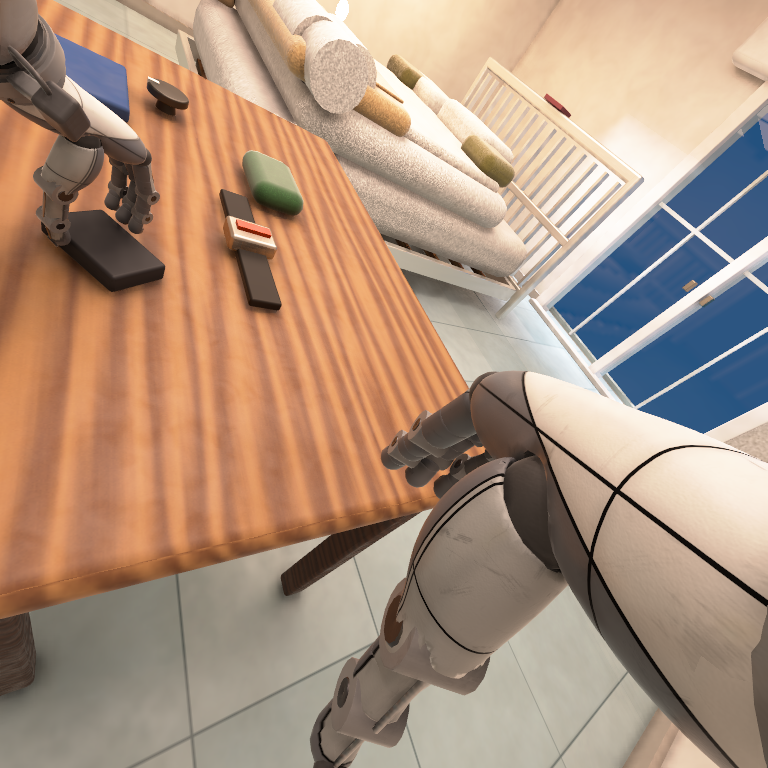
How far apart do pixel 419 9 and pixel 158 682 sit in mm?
5283

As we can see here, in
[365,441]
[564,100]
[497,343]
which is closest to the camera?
[365,441]

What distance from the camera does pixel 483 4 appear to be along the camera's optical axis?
3.880 m

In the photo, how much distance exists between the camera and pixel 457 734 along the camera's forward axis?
3.471ft

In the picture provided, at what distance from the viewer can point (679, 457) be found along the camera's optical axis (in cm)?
6.0

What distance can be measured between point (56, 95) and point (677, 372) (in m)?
4.299

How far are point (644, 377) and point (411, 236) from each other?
9.242 feet

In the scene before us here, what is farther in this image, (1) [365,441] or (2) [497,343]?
(2) [497,343]

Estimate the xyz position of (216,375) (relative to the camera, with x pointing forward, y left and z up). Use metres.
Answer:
(0.406, 0.180, 0.009)

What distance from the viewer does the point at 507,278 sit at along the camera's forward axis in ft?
10.394

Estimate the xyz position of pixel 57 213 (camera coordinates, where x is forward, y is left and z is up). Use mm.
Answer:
(346, 299, 156)

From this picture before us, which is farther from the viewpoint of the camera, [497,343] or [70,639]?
[497,343]

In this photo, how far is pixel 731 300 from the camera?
316.7 centimetres

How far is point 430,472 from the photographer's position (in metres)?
0.216

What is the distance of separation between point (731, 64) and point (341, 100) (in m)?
3.544

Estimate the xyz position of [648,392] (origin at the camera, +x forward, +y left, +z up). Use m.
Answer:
(3.599, -2.519, -0.081)

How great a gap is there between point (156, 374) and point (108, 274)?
0.119 m

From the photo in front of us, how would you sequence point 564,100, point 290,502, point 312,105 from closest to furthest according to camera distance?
point 290,502
point 312,105
point 564,100

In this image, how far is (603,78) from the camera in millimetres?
3725

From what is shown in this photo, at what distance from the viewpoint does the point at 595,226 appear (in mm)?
2672

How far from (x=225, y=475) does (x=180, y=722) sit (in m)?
0.807

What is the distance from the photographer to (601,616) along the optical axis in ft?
0.192

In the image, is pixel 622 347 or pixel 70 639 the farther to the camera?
pixel 622 347
